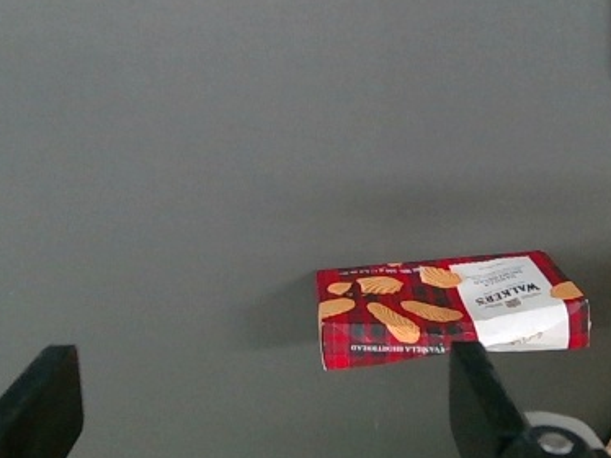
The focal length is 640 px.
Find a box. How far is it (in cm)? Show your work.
Position in the image: (384, 313)
Edge pixels: (319, 319), (583, 296)
Size in pixels = √((583 − 319)² + (319 − 296)²) = 265 px
Physical size ≈ 20.8 cm
Depth = focal length × physical size ÷ size in pixels = 640 × 20.8 ÷ 265 = 50.2 cm
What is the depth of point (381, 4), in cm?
54.3
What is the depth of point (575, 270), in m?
0.589
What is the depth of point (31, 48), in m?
0.550
